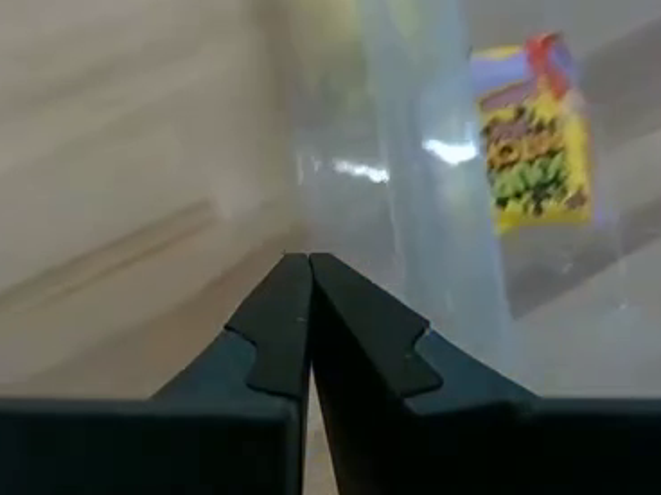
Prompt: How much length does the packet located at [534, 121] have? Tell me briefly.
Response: Estimated 7.8 centimetres.

